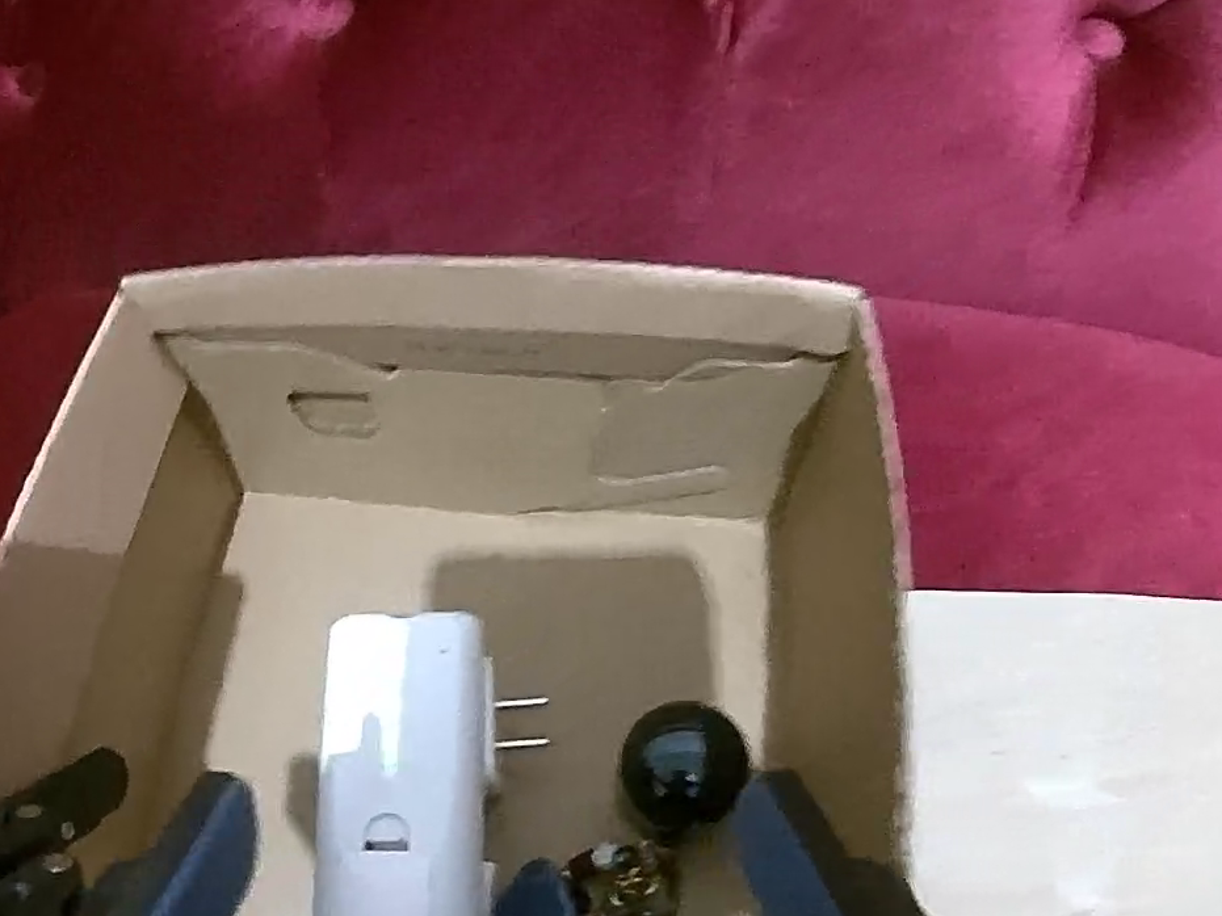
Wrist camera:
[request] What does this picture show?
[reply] A gripper reaches into an open cardboard box holding a white device with two metal prongs and a shiny black ball attached to or beside a small, ornate-looking piece, with tufted pink-red upholstery behind.
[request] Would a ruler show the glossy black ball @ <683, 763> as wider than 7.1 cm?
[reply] No
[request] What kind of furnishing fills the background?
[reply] Tufted pink-red upholstery
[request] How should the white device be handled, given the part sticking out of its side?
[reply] Grip it by its smooth white body and avoid bending the thin metal prongs.
